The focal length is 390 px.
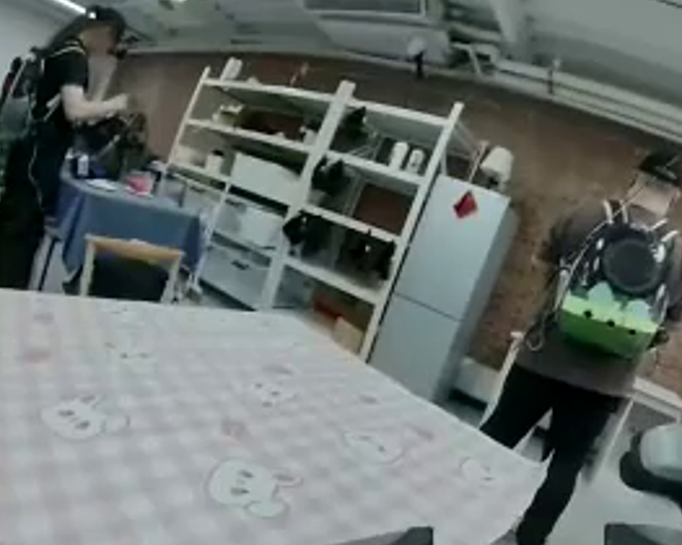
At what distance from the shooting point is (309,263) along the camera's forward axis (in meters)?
3.324

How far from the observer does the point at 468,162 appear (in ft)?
9.917

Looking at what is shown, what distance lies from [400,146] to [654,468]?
2.798 metres

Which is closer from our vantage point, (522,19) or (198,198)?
(522,19)

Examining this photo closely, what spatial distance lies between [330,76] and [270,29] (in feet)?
4.198

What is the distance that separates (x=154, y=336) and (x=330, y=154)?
2.605 meters

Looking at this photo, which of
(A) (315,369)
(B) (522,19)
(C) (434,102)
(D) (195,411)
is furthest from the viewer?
(C) (434,102)

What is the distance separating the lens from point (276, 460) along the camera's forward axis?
41.1cm

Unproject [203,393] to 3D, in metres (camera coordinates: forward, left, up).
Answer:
(0.514, 0.180, -0.145)

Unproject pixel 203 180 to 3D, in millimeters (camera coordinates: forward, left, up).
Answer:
(4009, 1320, 868)

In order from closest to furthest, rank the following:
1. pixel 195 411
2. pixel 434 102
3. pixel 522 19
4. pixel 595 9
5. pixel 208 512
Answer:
1. pixel 208 512
2. pixel 195 411
3. pixel 595 9
4. pixel 522 19
5. pixel 434 102

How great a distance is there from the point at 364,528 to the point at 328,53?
14.554 ft

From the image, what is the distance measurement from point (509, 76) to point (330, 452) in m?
3.088

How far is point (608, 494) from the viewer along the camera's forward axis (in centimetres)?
175.2

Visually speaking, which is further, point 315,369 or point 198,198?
point 198,198

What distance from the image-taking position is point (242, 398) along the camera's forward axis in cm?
53.0

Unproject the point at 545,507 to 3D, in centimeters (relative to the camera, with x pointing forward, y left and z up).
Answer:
(115.0, -69.9, -88.1)

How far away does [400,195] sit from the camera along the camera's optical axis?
3322mm

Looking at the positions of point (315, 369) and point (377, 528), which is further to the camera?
point (315, 369)

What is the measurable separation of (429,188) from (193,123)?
8.807 ft

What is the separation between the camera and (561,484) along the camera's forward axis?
1124 millimetres

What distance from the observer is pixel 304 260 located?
3323mm

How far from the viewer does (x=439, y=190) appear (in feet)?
8.298
